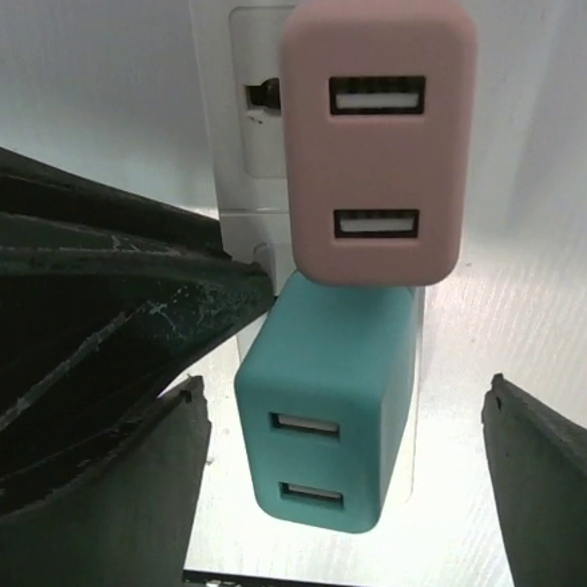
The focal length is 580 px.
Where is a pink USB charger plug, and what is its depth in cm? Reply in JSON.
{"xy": [377, 54], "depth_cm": 7.2}
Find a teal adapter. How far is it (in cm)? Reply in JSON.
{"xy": [325, 373], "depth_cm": 9.6}
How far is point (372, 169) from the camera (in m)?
0.079
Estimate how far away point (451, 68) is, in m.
0.072
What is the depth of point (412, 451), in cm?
21.1
